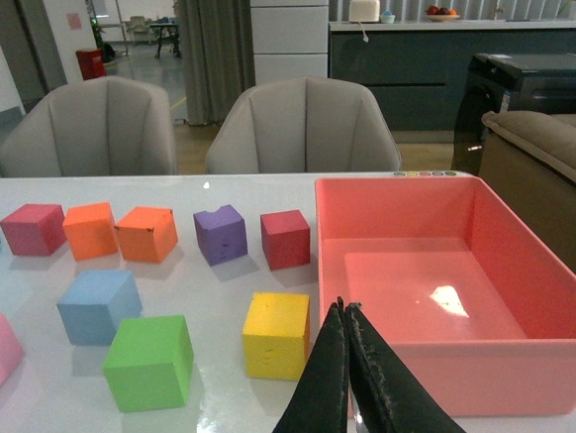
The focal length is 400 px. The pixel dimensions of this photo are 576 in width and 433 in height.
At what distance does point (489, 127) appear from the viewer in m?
1.62

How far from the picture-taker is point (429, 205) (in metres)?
0.59

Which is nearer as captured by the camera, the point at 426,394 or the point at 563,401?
the point at 426,394

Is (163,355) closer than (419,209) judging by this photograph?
Yes

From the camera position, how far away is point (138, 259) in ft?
1.93

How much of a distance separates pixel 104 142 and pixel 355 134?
678 mm

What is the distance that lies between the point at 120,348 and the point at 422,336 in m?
0.32

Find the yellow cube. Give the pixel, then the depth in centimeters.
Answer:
[276,334], 36.9 centimeters

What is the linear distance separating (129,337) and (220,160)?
0.63m

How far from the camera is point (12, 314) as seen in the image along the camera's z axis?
19.73 inches

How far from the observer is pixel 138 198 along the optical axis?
794mm

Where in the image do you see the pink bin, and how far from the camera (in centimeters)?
(573, 367), 31.0 centimeters

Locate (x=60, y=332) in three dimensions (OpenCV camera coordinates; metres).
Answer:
(-0.271, 0.139, 0.471)

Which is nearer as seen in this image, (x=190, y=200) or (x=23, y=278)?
(x=23, y=278)

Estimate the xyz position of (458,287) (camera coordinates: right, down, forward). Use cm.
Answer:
(22.5, 9.4, 51.2)

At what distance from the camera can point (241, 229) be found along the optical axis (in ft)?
1.88

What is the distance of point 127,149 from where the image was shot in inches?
41.69

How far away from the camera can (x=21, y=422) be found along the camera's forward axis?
1.215 ft

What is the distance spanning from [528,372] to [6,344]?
1.643 feet
